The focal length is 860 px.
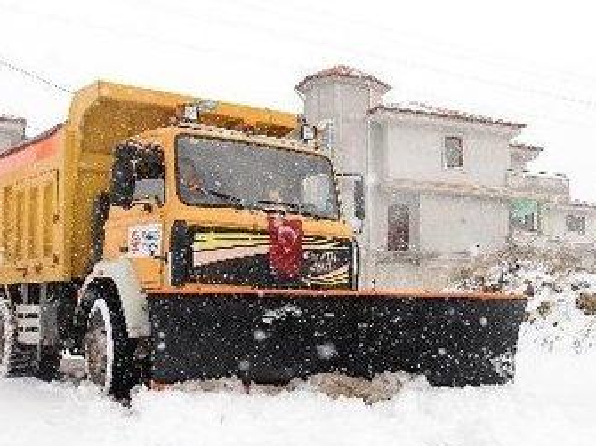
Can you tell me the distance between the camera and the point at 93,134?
8.86 m

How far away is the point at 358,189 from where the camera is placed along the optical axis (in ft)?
26.5

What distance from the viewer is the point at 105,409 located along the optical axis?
713cm

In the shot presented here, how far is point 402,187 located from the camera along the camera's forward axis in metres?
31.7

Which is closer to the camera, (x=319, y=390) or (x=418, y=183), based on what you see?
(x=319, y=390)

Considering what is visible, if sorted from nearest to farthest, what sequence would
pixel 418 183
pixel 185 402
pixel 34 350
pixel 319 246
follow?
pixel 185 402 → pixel 319 246 → pixel 34 350 → pixel 418 183

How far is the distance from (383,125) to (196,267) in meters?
25.3

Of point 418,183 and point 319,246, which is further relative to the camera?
point 418,183

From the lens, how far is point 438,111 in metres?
32.6

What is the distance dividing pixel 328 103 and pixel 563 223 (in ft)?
57.1

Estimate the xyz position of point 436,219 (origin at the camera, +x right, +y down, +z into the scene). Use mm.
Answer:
(5261, -142, 32350)

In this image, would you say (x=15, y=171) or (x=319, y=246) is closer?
(x=319, y=246)

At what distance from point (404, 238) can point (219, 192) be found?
84.6ft

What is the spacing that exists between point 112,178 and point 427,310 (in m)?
3.35

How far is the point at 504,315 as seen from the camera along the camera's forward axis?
23.9 feet

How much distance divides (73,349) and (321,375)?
12.1 feet

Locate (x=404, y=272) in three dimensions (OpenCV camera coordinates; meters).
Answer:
(3.99, 1.86, 31.94)

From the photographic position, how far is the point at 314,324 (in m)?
6.66

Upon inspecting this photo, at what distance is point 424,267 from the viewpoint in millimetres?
32232

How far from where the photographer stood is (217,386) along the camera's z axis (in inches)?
255

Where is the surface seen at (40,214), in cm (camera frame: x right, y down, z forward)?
(-272, -9, 950)

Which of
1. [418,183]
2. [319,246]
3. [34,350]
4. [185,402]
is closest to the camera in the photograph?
[185,402]

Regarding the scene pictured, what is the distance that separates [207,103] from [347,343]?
295 centimetres
